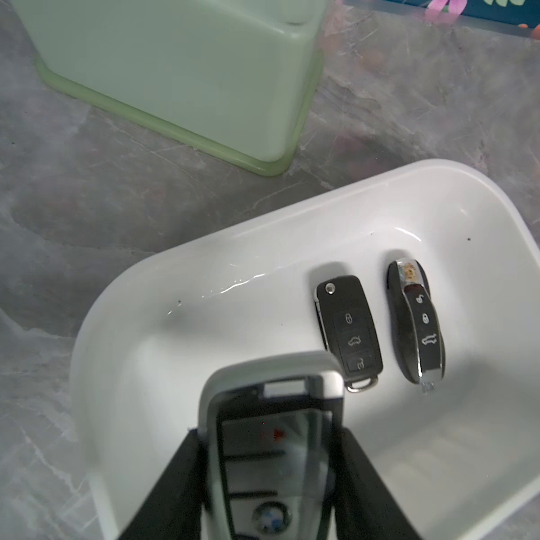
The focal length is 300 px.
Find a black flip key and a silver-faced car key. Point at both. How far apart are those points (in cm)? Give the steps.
Black flip key: at (346, 321), depth ≈ 19.2 cm
Silver-faced car key: at (418, 340), depth ≈ 19.4 cm
Difference in the image plane ≈ 4.9 cm
Depth difference = 19.4 − 19.2 = 0.2 cm
Straight-line distance = √(difference in the image plane² + depth difference²) = √(4.9² + 0.2²) = 4.9 cm
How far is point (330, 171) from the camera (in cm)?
23.6
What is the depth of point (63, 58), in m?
0.19
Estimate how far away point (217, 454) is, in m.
0.08
